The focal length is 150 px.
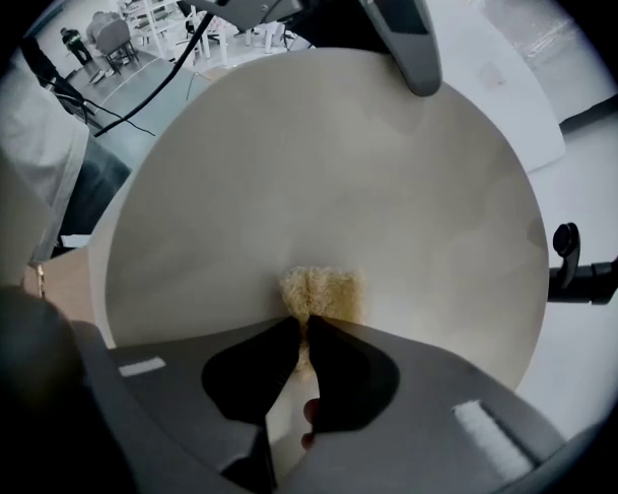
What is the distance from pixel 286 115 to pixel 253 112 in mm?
24

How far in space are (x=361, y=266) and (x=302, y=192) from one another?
0.220ft

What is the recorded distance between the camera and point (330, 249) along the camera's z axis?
0.345 ft

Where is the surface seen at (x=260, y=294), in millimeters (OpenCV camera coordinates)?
(-35, 35, 105)

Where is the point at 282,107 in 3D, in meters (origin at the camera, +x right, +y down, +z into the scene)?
(-0.019, -0.100, 0.084)

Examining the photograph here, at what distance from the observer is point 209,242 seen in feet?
0.31

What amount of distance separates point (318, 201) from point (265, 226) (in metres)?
0.04

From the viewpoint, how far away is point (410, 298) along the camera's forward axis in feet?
0.37

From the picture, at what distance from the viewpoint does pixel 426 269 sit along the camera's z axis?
0.11m

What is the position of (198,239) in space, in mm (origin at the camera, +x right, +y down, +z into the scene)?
(-78, -4, 94)

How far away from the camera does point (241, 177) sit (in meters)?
0.09

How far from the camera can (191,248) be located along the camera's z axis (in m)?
0.09

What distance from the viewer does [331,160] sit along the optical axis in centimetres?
9.7

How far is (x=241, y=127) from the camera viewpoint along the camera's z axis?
8.4 centimetres

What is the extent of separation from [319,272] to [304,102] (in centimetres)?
12.7

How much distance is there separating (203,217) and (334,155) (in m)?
0.10

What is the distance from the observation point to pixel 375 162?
0.10m

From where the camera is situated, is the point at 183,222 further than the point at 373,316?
No

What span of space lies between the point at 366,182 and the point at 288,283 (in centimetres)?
9.5
